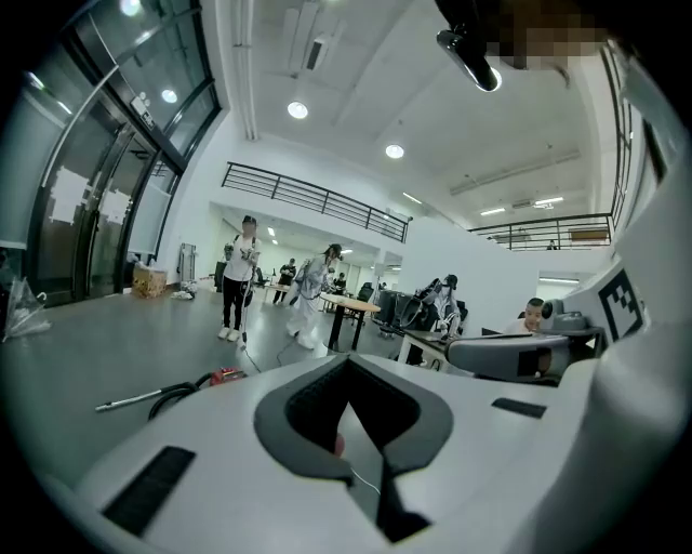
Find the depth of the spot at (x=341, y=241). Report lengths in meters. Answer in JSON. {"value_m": 5.330}
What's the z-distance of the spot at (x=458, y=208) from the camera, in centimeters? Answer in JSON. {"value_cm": 657.6}
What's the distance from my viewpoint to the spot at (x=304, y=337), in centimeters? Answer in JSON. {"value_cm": 225.2}
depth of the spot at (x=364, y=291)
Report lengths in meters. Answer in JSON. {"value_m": 4.430}
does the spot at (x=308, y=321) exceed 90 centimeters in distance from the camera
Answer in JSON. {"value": true}
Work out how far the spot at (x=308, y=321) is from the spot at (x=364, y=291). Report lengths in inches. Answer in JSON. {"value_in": 93.4}
